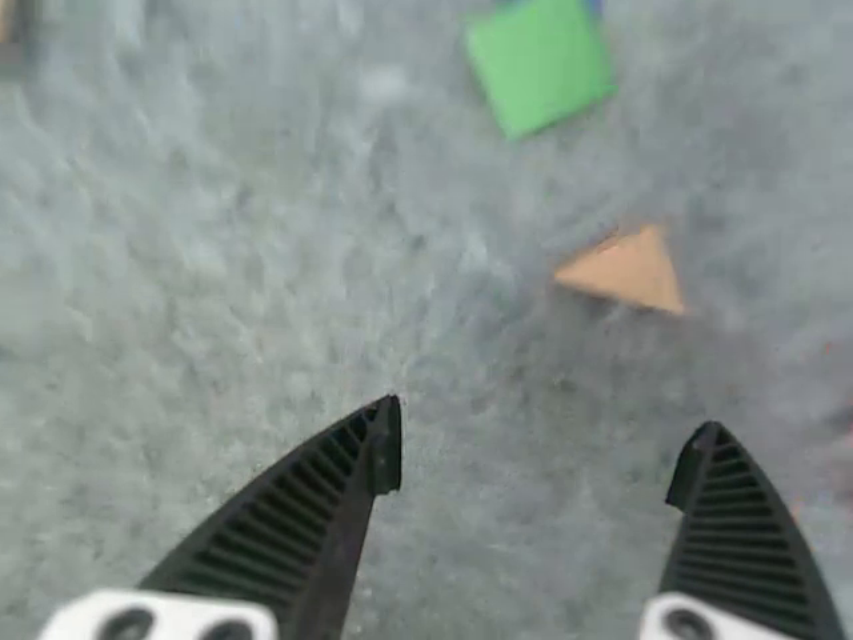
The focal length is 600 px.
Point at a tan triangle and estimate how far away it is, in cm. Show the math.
Location: (627, 267)
Edges: (617, 299), (632, 233)
Apparent span = √((632 - 617)² + (299 - 233)²) = 68 px
True span ≈ 2.1 cm
Depth = focal length · true span / apparent span = 600 · 2.1 / 68 = 18.5 cm
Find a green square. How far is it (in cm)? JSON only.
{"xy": [540, 60], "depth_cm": 17.8}
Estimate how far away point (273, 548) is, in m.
0.087
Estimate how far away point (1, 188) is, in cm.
16.9
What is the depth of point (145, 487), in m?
0.177
